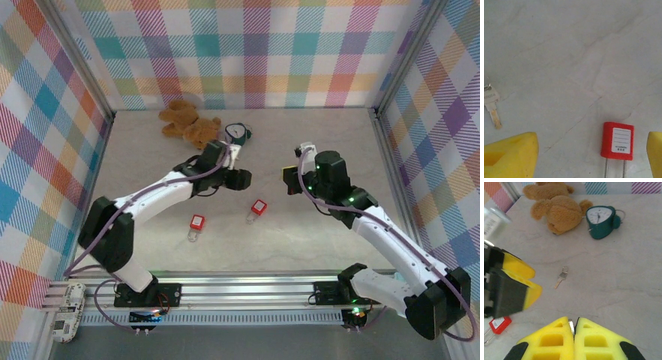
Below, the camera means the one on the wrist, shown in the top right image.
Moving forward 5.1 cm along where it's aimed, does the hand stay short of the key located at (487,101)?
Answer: yes
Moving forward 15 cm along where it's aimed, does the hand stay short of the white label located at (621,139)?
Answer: no
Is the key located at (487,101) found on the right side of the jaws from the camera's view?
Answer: no
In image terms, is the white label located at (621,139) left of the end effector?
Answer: no
